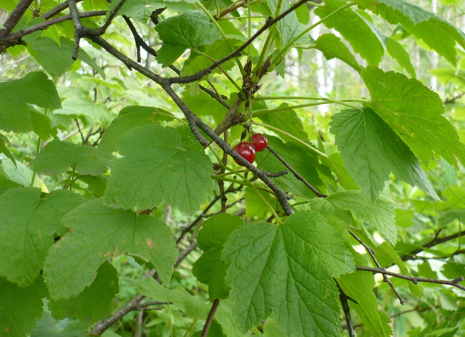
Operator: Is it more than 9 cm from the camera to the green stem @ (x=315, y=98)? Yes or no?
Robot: Yes.
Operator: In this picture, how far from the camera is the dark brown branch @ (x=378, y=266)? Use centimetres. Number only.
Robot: 18.9
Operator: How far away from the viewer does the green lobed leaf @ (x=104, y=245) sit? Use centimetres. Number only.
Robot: 16.5
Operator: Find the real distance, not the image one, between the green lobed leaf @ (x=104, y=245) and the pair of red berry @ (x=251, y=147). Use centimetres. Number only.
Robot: 7.2
